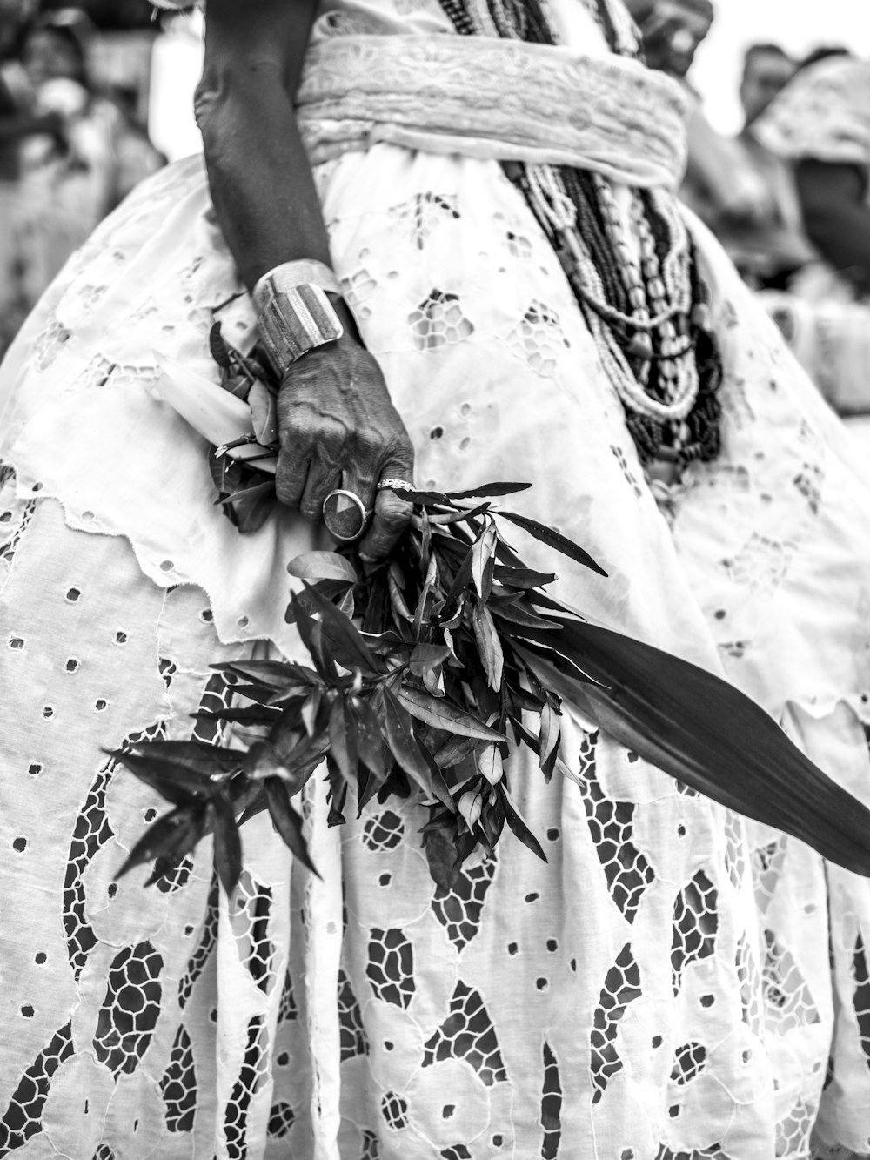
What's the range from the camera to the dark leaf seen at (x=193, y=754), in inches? ~37.0 inches
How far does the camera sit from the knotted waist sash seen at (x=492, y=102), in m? ~1.267 meters
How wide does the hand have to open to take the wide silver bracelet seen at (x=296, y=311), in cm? ~6.0 centimeters
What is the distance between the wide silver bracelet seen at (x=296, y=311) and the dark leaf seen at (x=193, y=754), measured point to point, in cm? ~34.3 centimeters
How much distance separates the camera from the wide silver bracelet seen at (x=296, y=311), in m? ~1.158 meters
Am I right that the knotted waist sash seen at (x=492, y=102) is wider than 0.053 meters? yep
